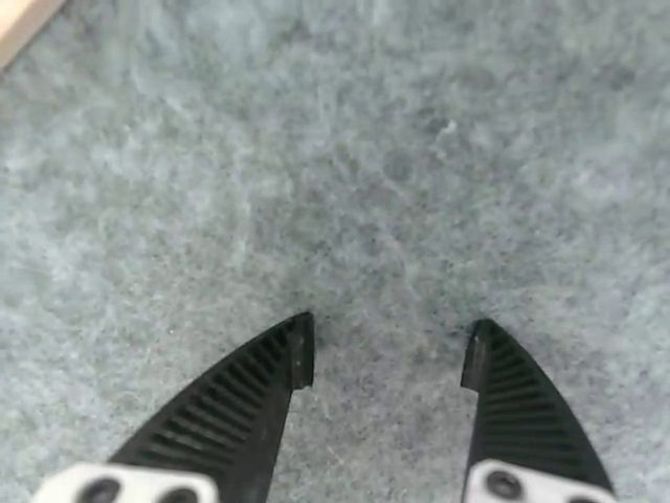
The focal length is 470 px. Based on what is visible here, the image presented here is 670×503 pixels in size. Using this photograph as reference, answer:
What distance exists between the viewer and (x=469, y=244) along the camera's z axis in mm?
103

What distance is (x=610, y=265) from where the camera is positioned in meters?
0.103

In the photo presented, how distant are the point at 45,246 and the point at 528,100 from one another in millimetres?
105

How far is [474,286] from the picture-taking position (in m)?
0.107

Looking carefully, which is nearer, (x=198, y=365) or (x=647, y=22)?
(x=647, y=22)

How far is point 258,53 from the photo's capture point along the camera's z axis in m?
0.090

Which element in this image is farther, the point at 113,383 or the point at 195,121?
the point at 113,383

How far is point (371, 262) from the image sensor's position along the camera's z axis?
0.106 m

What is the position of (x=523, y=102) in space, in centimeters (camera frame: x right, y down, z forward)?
(3.7, -2.7, 9.1)

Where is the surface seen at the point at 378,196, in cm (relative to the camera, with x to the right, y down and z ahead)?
(1.0, -1.0, 10.0)

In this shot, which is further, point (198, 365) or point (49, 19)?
point (198, 365)

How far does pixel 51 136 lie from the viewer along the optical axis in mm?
97

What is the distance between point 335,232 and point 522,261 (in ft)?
0.135

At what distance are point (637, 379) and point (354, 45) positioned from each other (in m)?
0.100

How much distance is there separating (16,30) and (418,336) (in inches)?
4.10

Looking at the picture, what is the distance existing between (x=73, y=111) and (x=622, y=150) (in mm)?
109

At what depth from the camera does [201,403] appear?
0.289 ft

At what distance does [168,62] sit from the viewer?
9.1 centimetres

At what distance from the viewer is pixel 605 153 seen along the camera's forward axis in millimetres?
94

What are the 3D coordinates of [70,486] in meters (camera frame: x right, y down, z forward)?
(-0.038, 0.035, 0.069)

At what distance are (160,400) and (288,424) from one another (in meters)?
0.032
